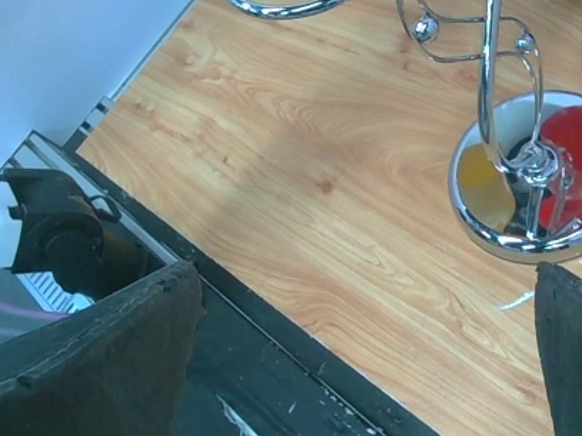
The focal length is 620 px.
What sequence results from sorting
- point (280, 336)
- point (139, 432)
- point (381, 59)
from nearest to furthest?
point (139, 432) < point (280, 336) < point (381, 59)

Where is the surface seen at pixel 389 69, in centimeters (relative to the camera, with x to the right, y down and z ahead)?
(9.8, -14.5, 59.0)

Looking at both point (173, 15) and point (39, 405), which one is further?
point (173, 15)

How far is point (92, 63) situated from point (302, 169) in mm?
405

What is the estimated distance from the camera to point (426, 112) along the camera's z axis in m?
0.548

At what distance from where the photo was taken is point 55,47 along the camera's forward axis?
0.812 meters

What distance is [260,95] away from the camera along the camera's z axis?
0.665 metres

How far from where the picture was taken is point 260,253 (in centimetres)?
57.7

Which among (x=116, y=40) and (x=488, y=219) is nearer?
(x=488, y=219)

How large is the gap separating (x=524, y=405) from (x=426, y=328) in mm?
92

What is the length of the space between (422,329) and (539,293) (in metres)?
0.342

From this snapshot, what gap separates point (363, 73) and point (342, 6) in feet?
0.339

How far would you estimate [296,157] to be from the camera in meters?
0.603

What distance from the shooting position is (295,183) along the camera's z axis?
0.592 metres

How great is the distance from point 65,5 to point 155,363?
0.769 metres

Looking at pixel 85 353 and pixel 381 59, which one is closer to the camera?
pixel 85 353

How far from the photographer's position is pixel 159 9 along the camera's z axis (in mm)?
872

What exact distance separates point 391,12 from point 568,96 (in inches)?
9.02

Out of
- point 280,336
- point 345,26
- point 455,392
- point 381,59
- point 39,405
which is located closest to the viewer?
point 39,405

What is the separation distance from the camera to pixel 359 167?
56.1 centimetres

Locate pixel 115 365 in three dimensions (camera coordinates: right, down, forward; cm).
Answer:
(-3.0, 2.5, 11.2)

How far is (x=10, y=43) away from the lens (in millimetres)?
780

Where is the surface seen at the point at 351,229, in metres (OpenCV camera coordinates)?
(0.054, 0.010, 0.537)
